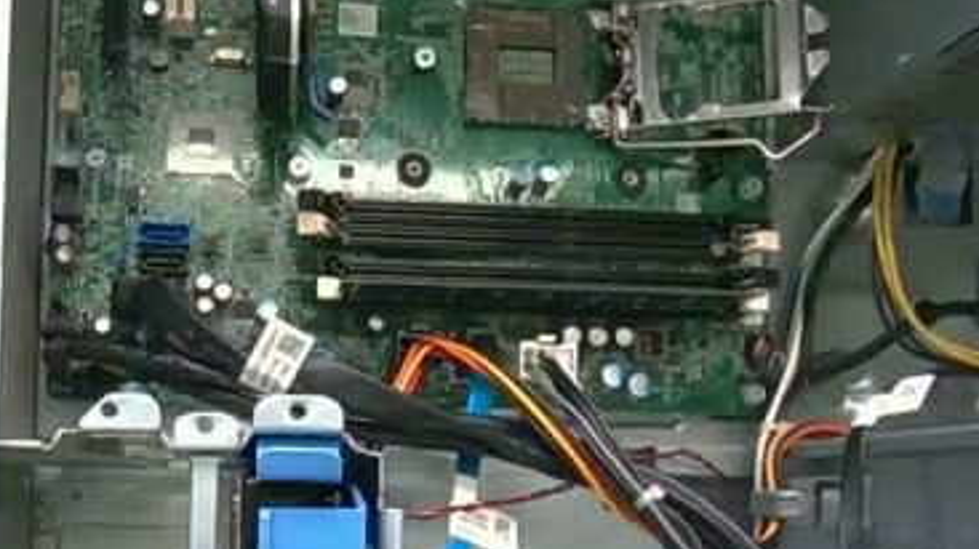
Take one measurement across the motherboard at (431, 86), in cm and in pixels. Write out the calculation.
Actual size ≈ 24.2 cm
Edges: (55, 72), (790, 101)
Size in pixels = √((790 − 55)² + (101 − 72)²) = 736 px
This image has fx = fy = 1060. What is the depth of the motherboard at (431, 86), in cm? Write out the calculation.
Distance from the camera = focal length × actual size / size in pixels = 1060 × 24.2 / 736 = 34.9 cm
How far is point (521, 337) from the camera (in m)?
0.348
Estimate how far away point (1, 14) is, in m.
0.197
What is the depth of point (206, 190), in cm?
34.8
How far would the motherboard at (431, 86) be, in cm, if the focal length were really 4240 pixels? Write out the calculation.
Distance from the camera = focal length × actual size / size in pixels = 4240 × 24.2 / 736 = 139.4 cm
